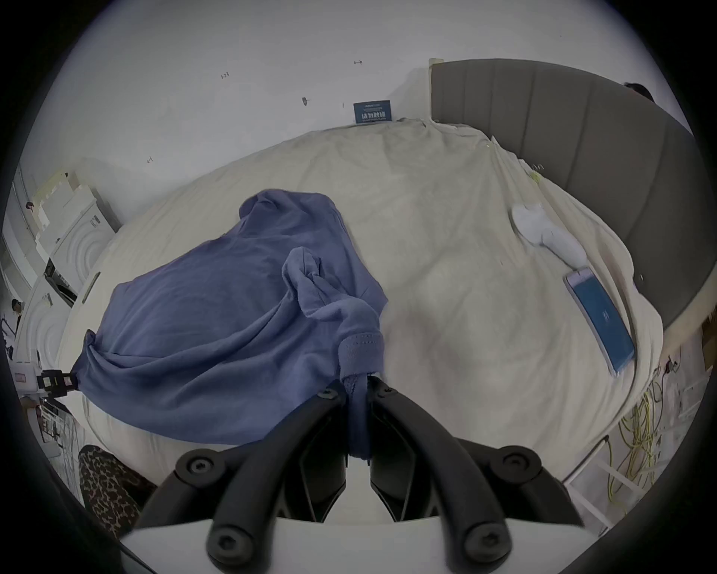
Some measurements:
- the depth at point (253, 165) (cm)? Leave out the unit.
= 59.2
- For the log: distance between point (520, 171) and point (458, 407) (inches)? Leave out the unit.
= 17.9
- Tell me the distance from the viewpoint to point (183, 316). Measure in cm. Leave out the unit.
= 21.8
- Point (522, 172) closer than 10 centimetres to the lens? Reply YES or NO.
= NO
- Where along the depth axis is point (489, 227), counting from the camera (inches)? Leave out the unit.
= 9.9
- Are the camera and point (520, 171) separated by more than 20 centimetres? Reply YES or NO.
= YES
